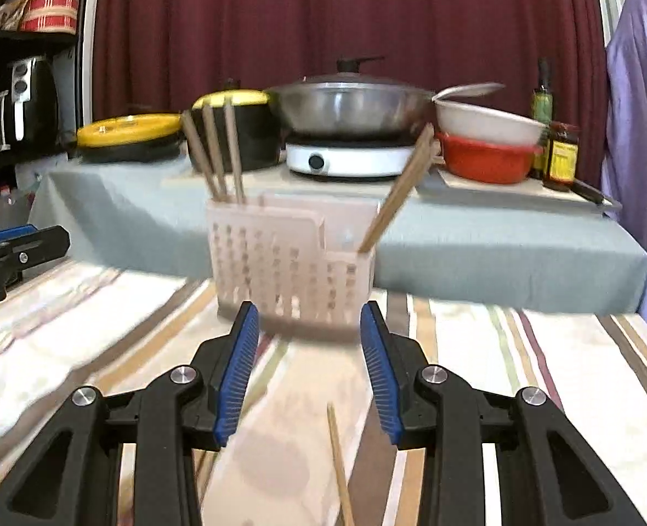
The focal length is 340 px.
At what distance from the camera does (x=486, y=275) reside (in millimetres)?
461

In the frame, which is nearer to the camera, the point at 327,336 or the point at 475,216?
the point at 327,336

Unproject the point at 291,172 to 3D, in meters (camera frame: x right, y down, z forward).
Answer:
(-0.065, -0.184, 0.670)

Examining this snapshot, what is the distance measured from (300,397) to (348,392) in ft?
0.148

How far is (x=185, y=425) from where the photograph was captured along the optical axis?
6.7 centimetres

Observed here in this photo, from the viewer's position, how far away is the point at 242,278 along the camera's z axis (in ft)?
1.218

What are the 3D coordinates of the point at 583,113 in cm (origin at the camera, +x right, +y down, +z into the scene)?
(67.1, -35.3, 60.4)

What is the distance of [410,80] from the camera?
84.1 centimetres

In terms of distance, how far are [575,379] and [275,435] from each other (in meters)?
0.312

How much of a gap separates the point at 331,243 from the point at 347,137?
25.5 cm

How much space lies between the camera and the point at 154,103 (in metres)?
1.022

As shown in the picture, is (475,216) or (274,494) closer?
(274,494)

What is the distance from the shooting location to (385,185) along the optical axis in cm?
56.9

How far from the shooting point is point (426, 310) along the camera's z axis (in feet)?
1.426

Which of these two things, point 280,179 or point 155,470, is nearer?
point 155,470

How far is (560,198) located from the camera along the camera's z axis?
48.1 centimetres

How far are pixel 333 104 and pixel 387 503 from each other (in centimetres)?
51.0

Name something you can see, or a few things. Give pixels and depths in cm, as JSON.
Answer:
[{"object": "slotted utensil holder", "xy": [290, 269], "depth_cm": 34.5}]
